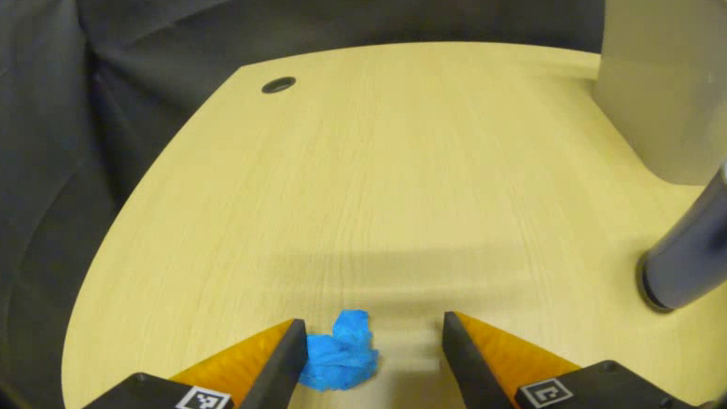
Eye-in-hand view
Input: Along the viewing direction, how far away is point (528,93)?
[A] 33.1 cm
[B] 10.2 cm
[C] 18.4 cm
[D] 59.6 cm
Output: A
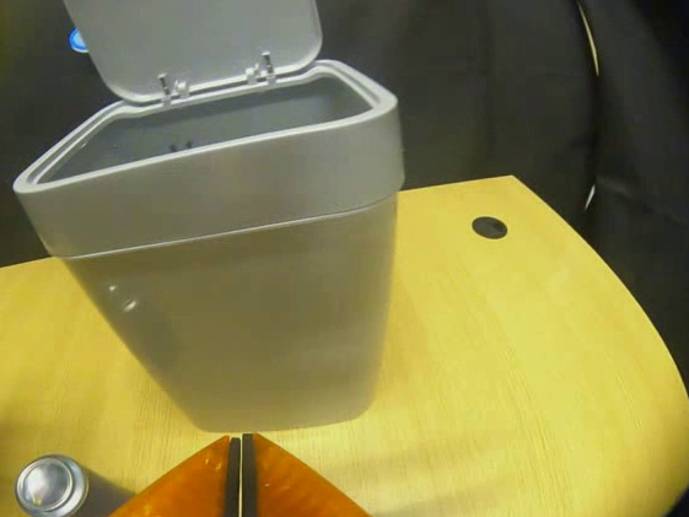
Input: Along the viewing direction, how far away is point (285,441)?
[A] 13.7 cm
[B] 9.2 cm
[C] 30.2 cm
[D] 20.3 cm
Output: C
